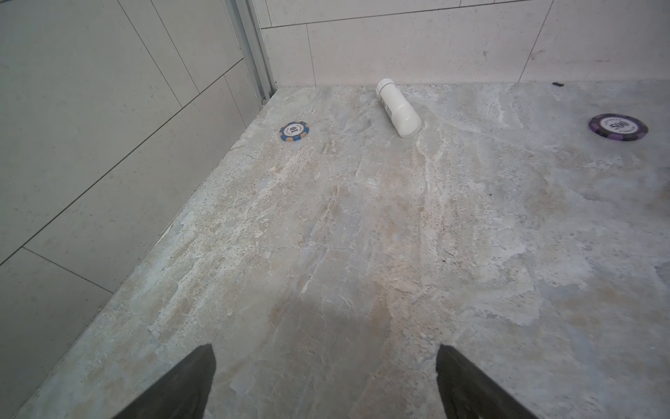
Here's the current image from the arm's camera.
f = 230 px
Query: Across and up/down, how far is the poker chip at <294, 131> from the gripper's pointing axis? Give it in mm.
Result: Go 40 mm left and 43 mm up.
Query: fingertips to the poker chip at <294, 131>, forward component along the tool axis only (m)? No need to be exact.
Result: Around 0.28 m forward.
